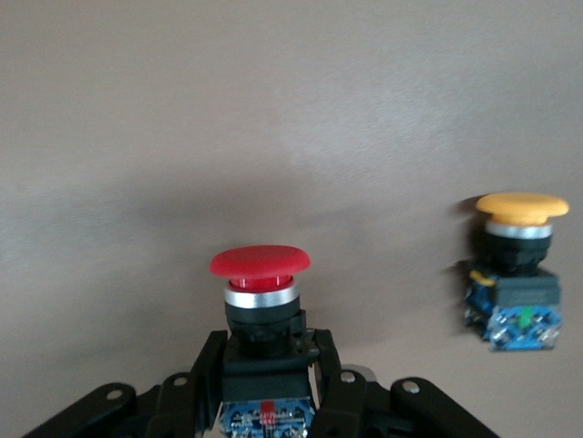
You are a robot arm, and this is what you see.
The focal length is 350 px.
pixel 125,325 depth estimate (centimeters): 20
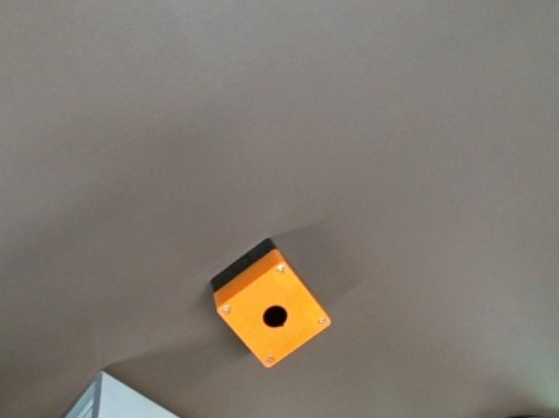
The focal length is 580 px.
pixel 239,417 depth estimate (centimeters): 60
